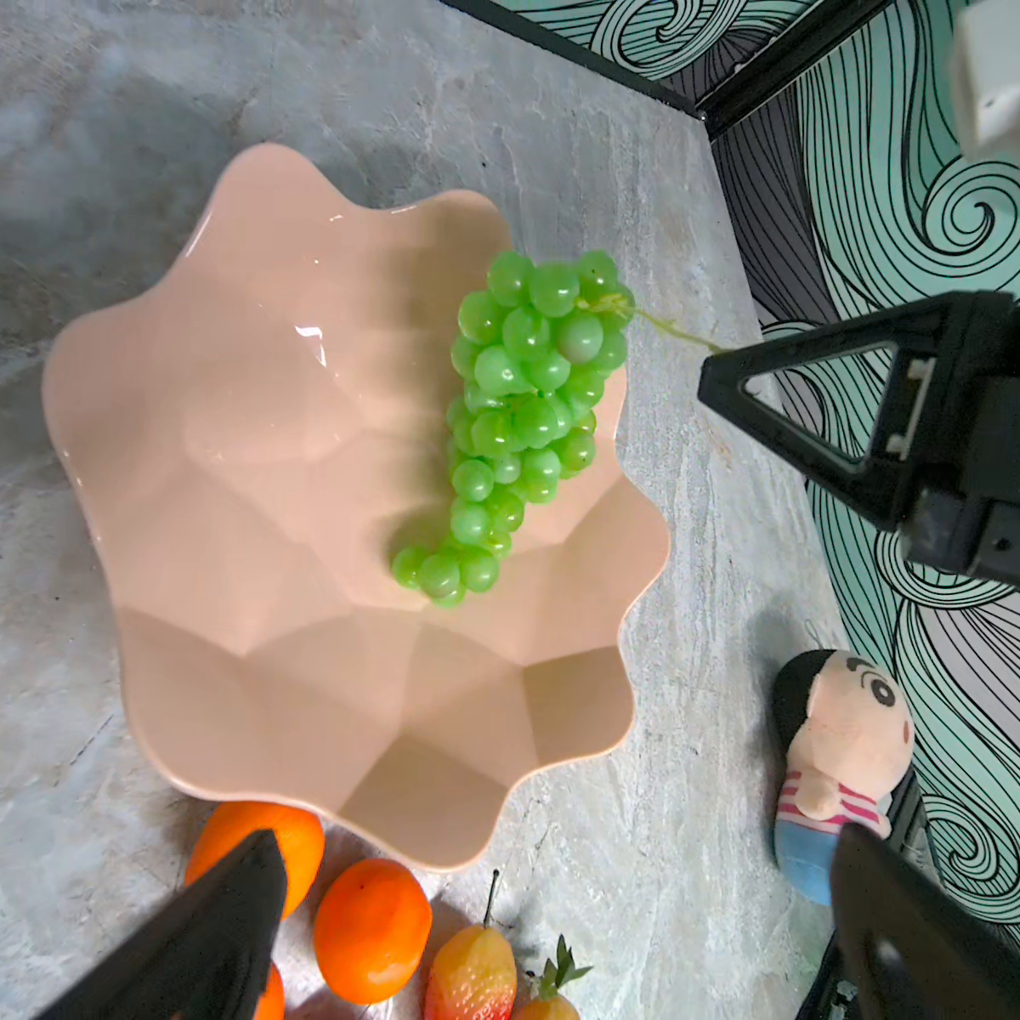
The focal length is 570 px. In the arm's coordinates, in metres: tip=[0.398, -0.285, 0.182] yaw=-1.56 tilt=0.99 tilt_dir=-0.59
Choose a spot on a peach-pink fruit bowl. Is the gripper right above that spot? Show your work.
Peach-pink fruit bowl: at (250, 494)
Spot straight below the gripper: (301, 786)
Offset right in the picture: about -0.020 m
Offset up in the picture: about 0.096 m
Picture right, in the arm's axes = (cos(yaw), sin(yaw)) = (cos(-1.56), sin(-1.56)) = (0.011, -1.000)
Picture up, in the arm's axes = (-sin(yaw), cos(yaw)) = (1.000, 0.011)
Move = offset right * picture right + offset up * picture up = -0.020 * (0.011, -1.000) + 0.096 * (1.000, 0.011) = (0.096, 0.021) m
New position = tip + move = (0.398, -0.285) + (0.096, 0.021) = (0.494, -0.264) m
Distance to move = sqrt(0.096^2 + 0.021^2) = 0.098 m
Lined up (within 0.02 m)? 0.098 >= 0.02, so no
